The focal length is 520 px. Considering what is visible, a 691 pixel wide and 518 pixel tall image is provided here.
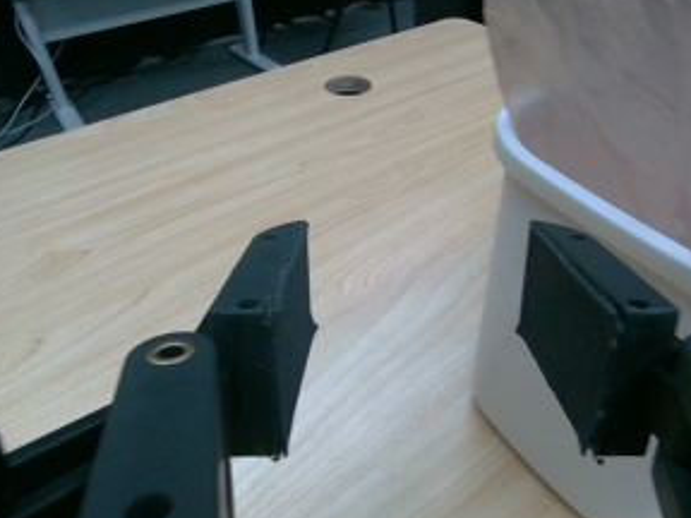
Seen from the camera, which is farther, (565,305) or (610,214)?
(610,214)

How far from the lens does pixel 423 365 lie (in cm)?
28.7

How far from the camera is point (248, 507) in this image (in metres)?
0.236

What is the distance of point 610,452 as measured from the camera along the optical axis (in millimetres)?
80

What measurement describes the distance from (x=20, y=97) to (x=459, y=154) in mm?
1973

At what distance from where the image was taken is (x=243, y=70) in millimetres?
2101

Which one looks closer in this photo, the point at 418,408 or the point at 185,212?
the point at 418,408

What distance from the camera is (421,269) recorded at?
34.3 cm

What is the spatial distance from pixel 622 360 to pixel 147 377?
6.6cm

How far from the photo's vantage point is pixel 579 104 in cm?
14.2

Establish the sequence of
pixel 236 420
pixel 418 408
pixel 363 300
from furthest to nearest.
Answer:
pixel 363 300
pixel 418 408
pixel 236 420

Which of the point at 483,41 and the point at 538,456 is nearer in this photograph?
the point at 538,456

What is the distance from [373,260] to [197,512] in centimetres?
30.5

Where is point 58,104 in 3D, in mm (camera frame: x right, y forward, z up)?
(-975, 1826, 528)

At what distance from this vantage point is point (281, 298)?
84 mm

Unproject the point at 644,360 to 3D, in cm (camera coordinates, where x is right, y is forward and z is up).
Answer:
(4.4, 7.4, -1.5)

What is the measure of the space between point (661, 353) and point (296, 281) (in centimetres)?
6.0

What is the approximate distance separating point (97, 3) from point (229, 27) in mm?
539

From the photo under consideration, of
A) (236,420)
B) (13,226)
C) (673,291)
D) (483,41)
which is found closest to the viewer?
(236,420)

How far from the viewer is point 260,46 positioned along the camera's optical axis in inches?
89.22

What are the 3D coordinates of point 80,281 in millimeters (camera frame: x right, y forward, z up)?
(-170, 345, -15)

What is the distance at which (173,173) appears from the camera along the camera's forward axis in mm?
433

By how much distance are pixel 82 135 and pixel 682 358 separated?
1.704 ft
